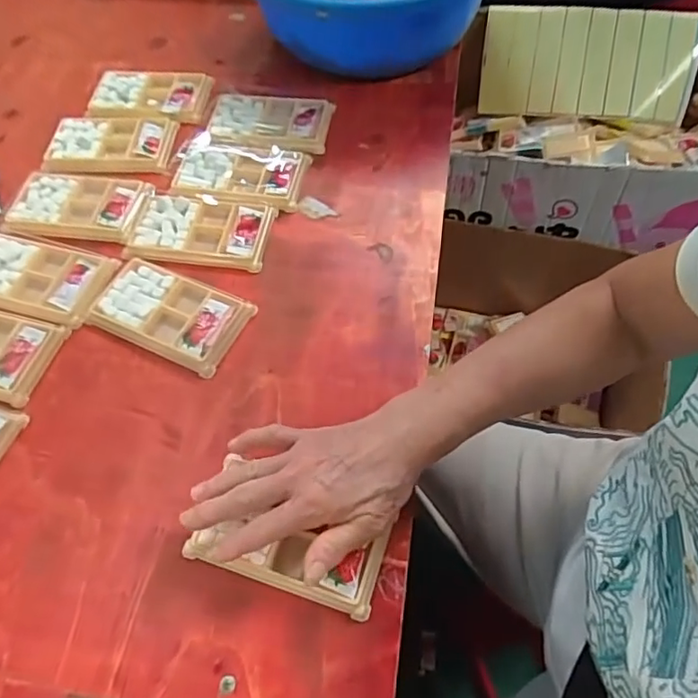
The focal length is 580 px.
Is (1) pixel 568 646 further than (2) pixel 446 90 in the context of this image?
No

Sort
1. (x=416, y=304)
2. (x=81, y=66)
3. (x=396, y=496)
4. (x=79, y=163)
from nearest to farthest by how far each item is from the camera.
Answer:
(x=396, y=496) < (x=416, y=304) < (x=79, y=163) < (x=81, y=66)

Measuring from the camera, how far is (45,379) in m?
0.50

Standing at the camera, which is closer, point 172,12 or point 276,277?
point 276,277

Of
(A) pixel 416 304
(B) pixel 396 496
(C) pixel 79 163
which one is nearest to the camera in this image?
(B) pixel 396 496

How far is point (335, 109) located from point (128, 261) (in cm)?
29.0

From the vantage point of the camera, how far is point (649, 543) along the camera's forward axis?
341 millimetres

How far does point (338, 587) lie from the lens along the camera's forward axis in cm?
39.3

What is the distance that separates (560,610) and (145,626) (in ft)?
0.99

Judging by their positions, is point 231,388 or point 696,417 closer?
point 696,417

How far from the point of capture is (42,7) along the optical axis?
0.79m

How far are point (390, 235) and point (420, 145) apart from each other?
0.490 feet

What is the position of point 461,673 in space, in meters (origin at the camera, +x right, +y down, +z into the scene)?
(0.188, 0.543, 0.963)

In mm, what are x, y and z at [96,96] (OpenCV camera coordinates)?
(-293, -293, 677)

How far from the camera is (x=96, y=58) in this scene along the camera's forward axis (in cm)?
72.3

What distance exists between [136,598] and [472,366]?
0.951 ft

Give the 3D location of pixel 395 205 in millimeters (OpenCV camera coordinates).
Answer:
(47, -145, 587)

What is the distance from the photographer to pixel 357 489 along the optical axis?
38.2 centimetres

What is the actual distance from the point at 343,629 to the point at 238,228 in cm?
36.7

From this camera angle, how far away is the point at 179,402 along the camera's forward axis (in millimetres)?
482

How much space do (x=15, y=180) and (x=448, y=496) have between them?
563mm

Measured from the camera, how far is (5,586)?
1.353ft

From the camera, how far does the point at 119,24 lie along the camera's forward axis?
2.465 feet
